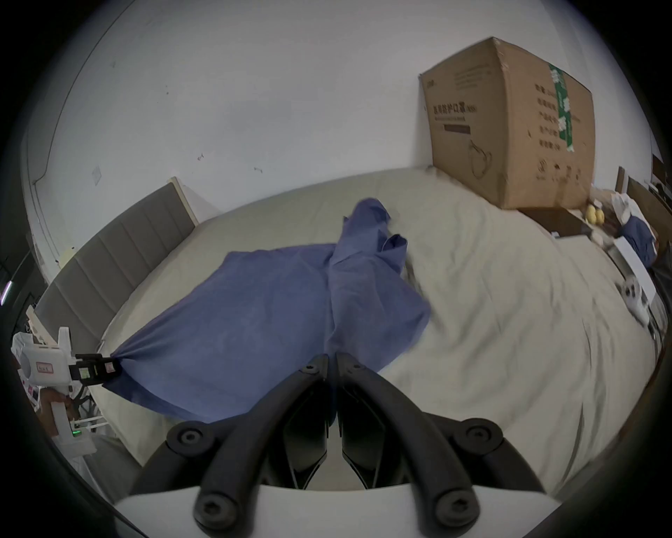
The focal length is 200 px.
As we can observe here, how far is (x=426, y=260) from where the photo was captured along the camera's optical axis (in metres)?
0.337

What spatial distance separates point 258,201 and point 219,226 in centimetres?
26.7

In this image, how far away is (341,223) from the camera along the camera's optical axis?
524 millimetres

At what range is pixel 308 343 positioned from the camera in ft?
0.820

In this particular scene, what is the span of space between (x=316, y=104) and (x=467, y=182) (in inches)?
29.90

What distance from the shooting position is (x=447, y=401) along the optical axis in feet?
0.530

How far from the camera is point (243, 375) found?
0.226m

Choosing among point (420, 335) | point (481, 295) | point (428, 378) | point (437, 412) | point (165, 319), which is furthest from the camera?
point (165, 319)

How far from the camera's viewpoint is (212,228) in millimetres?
885

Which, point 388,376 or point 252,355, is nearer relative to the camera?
point 388,376

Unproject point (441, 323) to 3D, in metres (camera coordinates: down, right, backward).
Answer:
(0.072, 0.142, -0.238)

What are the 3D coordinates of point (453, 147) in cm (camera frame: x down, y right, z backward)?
(-48.4, 46.9, -60.6)

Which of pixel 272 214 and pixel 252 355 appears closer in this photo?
pixel 252 355

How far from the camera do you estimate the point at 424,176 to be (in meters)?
0.728

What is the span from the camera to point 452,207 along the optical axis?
1.538ft

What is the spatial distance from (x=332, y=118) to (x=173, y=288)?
38.65 inches

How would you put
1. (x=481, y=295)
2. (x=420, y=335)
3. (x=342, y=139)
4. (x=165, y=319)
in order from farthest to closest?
(x=342, y=139) > (x=165, y=319) > (x=481, y=295) > (x=420, y=335)

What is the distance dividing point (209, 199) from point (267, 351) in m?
1.214

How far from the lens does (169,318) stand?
13.99 inches

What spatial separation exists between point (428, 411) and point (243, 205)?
1221 millimetres

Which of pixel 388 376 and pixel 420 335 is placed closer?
pixel 388 376

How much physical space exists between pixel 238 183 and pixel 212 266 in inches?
28.07

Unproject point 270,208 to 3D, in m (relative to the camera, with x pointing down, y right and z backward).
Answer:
(-0.267, -0.287, -0.818)
